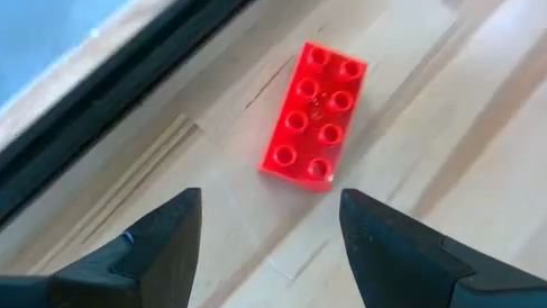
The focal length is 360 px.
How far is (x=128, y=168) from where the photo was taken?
16.4 cm

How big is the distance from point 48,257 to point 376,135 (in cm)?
16.2

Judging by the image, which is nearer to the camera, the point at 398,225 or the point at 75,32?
the point at 398,225

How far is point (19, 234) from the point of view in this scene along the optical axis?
15.3 centimetres

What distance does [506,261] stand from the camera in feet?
0.601

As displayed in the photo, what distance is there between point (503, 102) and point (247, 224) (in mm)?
146

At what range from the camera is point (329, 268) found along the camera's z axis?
0.170 metres

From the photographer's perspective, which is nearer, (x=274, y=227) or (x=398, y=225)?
(x=398, y=225)

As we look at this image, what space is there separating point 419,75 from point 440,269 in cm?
14.7

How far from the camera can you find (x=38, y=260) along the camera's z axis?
0.152 m

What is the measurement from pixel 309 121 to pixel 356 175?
3.9 centimetres

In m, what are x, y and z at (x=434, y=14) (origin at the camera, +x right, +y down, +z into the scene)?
(0.085, -0.075, 0.198)

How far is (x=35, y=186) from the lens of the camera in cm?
15.0

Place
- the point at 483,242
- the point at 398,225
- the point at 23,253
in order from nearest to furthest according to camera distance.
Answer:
the point at 398,225 < the point at 23,253 < the point at 483,242

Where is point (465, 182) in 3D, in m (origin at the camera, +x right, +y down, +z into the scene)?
(0.094, 0.014, 0.186)

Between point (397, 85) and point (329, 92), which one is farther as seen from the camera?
point (397, 85)

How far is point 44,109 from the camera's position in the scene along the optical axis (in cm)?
15.0

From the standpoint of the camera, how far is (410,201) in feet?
0.593

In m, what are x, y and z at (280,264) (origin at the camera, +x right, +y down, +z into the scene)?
(0.003, 0.050, 0.167)

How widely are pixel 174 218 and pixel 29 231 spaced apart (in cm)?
11.4

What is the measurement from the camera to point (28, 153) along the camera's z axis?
14.7 cm

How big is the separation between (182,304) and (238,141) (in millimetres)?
98

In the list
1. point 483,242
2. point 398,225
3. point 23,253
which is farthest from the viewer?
point 483,242
